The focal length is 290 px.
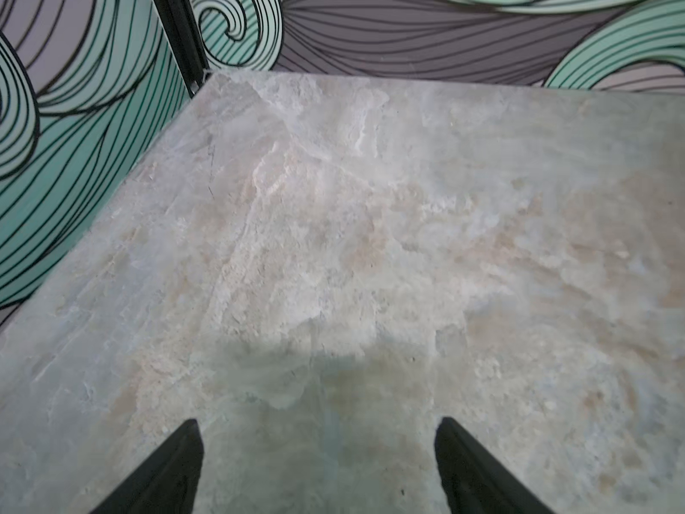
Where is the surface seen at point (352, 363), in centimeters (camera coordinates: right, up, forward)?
(0.5, -5.7, 16.5)

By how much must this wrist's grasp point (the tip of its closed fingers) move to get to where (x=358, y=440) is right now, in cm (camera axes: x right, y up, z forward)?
(1.7, -3.2, 5.1)

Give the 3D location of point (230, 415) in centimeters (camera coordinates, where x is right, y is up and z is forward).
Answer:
(-6.0, -7.9, 14.7)

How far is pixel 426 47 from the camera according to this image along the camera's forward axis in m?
0.362

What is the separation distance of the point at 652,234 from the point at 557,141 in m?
0.106

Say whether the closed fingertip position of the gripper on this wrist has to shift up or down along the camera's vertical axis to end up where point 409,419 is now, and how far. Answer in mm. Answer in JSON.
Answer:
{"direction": "down", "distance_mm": 25}

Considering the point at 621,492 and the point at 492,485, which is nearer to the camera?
the point at 492,485

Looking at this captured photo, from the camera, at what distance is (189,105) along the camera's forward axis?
12.45 inches

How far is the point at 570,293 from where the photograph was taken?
19.5cm

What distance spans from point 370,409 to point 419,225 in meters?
0.127

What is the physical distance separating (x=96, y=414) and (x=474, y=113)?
1.248ft

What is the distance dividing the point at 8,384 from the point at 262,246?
0.166 meters

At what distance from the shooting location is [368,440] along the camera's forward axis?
0.143 m

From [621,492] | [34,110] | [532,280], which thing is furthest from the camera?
[34,110]

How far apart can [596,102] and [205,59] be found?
1.542 ft

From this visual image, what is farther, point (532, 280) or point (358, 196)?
point (358, 196)

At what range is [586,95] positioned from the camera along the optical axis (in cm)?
32.8

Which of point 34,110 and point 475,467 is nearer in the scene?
point 475,467

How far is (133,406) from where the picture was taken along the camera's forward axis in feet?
0.482

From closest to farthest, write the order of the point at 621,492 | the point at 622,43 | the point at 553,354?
the point at 621,492, the point at 553,354, the point at 622,43

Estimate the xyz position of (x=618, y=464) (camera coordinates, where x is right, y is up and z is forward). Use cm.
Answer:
(12.8, -9.1, 14.4)

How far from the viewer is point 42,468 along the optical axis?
0.424 ft

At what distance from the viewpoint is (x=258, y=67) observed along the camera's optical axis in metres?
0.399

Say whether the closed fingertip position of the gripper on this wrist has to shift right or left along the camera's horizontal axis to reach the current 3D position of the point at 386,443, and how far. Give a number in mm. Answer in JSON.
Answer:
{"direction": "right", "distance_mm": 30}

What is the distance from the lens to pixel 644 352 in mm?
175

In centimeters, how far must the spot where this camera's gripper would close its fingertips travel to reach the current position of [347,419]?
6.3

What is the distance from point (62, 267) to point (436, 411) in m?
0.265
